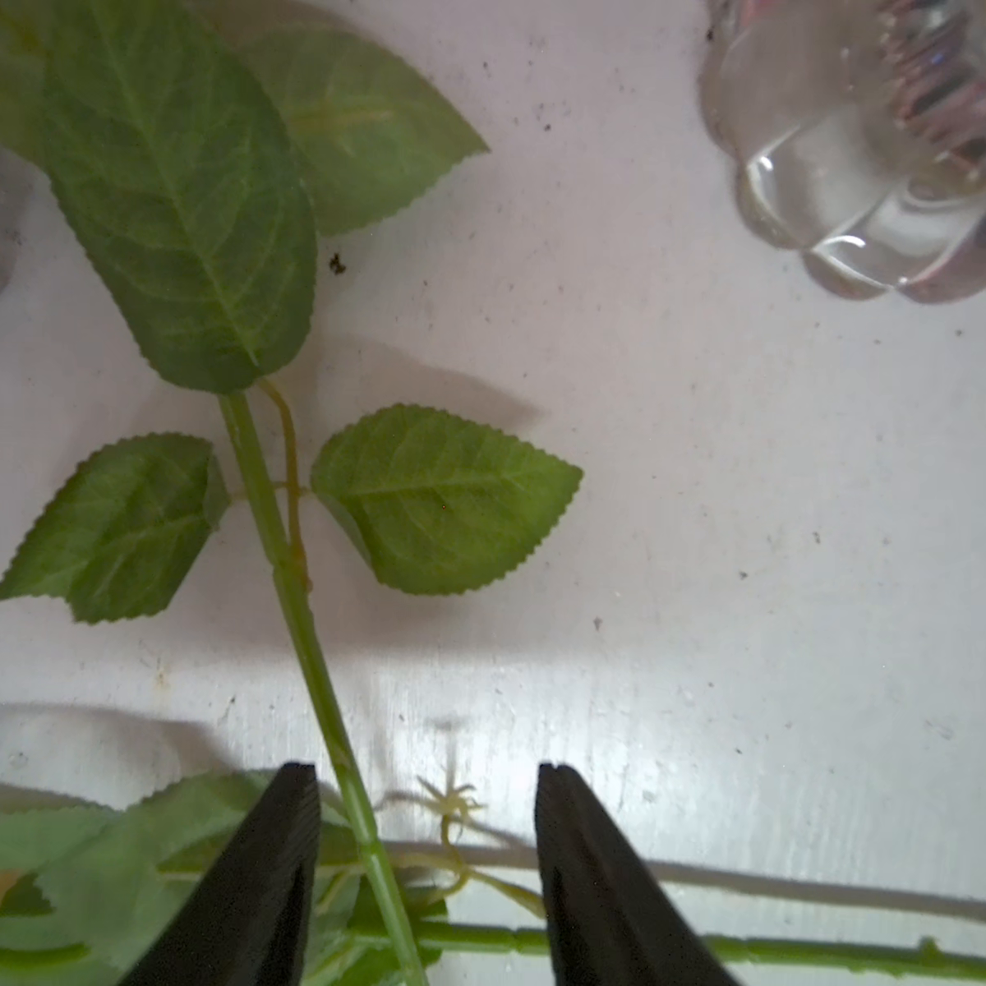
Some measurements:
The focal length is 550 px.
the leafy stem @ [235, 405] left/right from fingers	36 mm to the left
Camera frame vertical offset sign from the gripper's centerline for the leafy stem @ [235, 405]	up
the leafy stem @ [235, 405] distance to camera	107 mm
